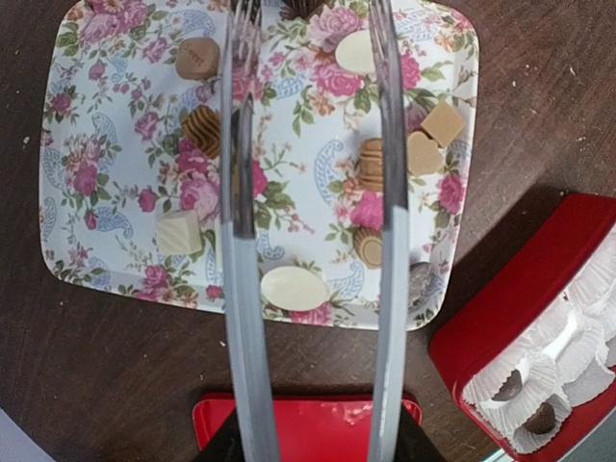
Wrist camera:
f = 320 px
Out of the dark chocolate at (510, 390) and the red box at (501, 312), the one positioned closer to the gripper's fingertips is the red box.
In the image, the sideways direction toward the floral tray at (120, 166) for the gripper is left.
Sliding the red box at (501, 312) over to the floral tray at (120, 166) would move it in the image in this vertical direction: up.
